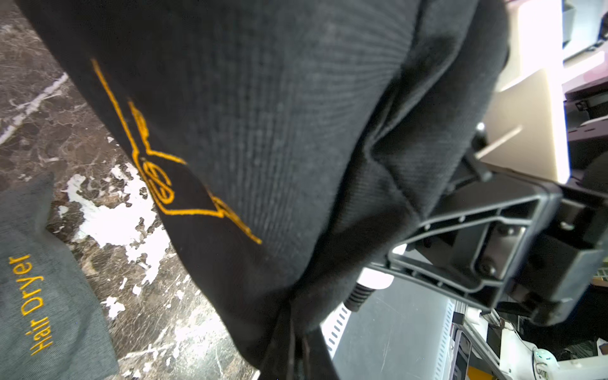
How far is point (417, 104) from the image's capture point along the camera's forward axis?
2.35 inches

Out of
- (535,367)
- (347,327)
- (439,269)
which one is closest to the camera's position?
(439,269)

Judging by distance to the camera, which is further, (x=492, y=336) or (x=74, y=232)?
(x=492, y=336)

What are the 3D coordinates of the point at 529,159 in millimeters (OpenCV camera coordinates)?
(124, -15, 113)

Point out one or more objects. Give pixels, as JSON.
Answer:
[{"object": "flat grey pouch", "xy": [39, 279]}]

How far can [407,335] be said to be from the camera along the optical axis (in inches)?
19.90

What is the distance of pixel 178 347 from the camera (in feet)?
0.880

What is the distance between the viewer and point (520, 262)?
10.5 centimetres

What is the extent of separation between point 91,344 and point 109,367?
0.032m

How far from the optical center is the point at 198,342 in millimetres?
280

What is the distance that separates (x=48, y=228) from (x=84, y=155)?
0.080 metres

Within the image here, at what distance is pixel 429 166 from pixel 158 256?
0.311 meters

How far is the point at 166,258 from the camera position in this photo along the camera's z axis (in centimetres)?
27.4

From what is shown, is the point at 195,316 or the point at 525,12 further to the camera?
the point at 195,316

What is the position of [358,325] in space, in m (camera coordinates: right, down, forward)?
(0.125, 0.256, 0.428)

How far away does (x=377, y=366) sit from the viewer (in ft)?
1.448

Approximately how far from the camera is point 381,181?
6.4cm

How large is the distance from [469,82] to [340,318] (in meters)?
0.436
